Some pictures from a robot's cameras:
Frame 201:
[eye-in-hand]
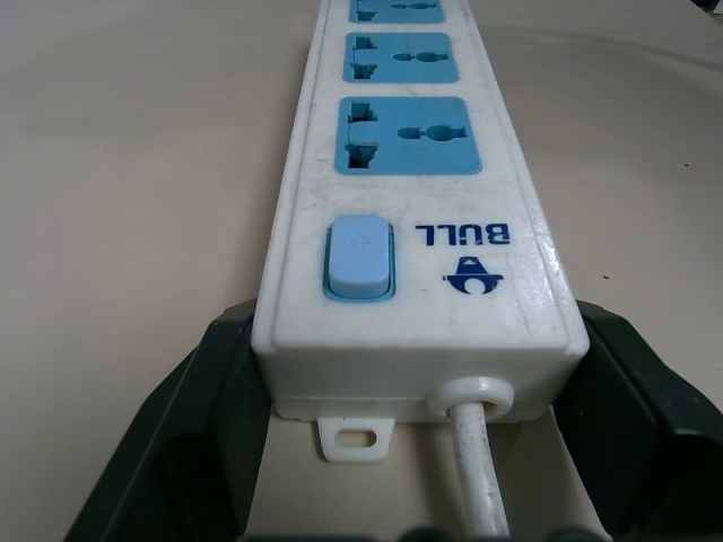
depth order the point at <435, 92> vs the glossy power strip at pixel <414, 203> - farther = The point at <435, 92>
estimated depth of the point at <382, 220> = 8.5 cm
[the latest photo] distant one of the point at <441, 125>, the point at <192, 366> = The point at <441, 125>
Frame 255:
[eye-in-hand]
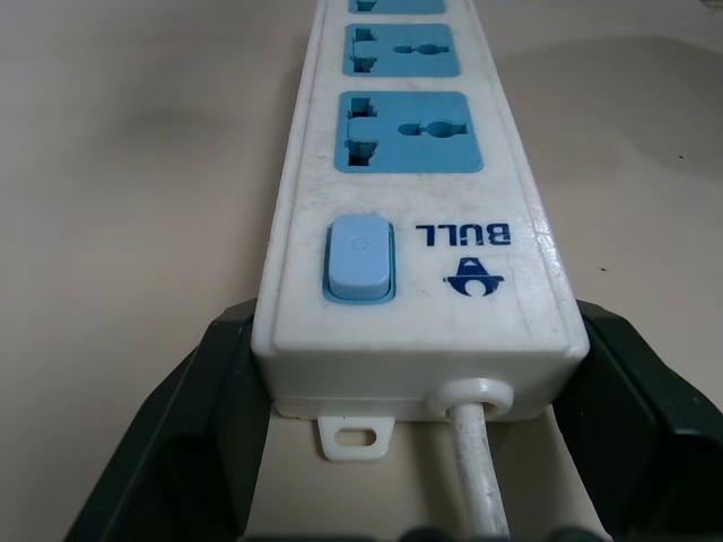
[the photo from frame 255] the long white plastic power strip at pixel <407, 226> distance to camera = 8.8 cm
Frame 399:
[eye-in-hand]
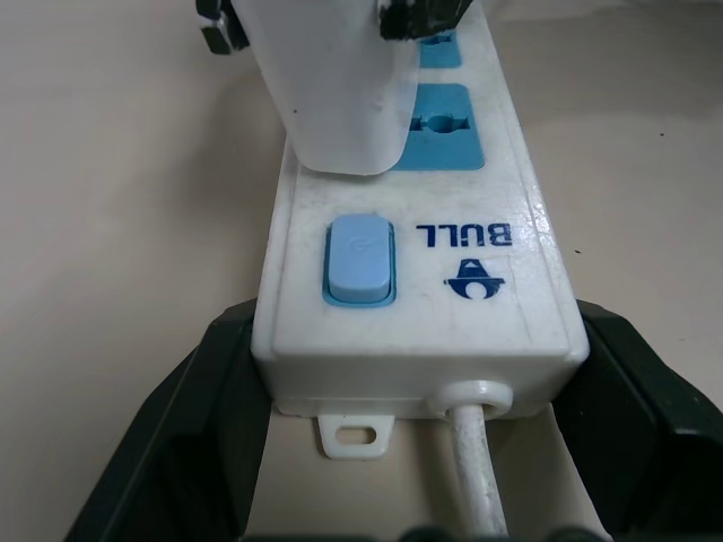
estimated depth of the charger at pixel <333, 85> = 7.2 cm
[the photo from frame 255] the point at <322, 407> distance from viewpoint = 8.9 cm
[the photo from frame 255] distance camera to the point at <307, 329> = 7.4 cm
